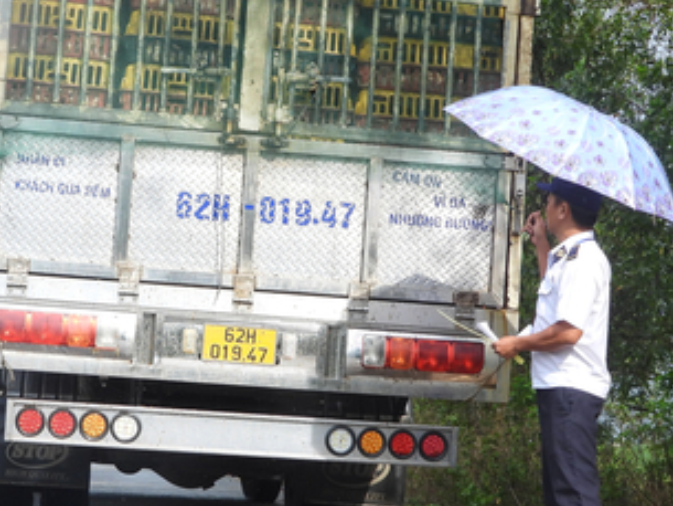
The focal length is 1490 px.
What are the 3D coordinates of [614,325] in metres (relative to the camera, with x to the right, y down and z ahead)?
(2.47, 0.64, 13.47)

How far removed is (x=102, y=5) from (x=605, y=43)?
6796mm

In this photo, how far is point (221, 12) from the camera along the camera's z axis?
7.54 metres

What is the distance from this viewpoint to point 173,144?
294 inches

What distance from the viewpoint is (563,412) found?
623 cm

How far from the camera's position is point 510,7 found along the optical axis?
25.7ft

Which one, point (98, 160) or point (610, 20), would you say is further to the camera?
point (610, 20)

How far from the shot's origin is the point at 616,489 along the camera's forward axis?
435 inches

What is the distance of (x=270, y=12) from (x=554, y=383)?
2483 mm

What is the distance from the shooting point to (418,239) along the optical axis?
25.2ft

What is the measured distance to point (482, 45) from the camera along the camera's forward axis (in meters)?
7.83

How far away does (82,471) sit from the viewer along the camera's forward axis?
8158mm

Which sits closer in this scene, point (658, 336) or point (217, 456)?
point (217, 456)

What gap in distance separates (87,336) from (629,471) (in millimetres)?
5092

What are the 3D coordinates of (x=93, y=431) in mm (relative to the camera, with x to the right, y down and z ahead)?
(-1177, 867, 7192)

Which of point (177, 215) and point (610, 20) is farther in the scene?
point (610, 20)

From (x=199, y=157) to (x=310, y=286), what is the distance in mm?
855

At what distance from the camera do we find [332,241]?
24.8ft

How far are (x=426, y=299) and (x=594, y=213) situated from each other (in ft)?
4.67

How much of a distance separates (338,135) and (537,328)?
1.76 metres

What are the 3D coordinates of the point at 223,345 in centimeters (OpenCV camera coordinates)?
(-55, 45, 730)
